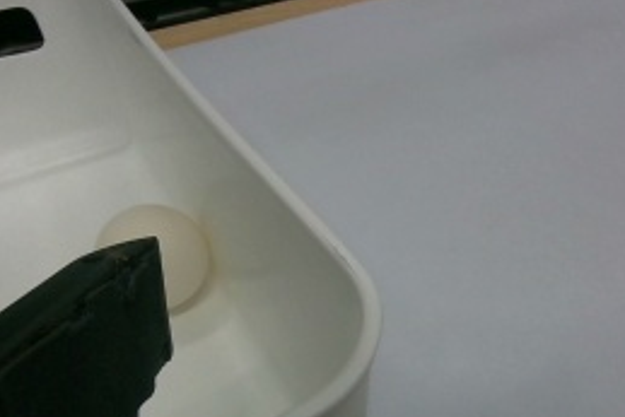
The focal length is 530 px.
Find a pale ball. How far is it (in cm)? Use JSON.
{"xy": [182, 247], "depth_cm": 19.8}
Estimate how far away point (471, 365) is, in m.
0.190
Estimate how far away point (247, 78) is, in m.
0.357
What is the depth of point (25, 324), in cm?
6.1
